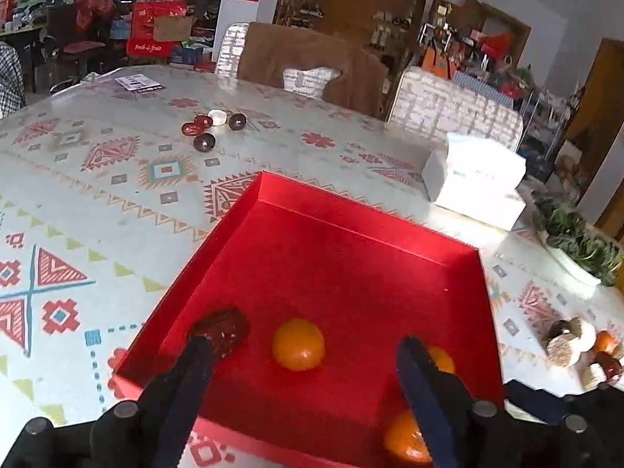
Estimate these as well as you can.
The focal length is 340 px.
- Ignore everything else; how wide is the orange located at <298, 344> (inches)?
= 1.3
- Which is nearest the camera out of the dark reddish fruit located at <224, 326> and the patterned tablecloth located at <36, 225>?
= dark reddish fruit
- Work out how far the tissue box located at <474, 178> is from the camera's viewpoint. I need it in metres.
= 0.394
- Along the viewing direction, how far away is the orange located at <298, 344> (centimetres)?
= 19.6
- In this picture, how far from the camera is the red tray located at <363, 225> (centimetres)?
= 32.3
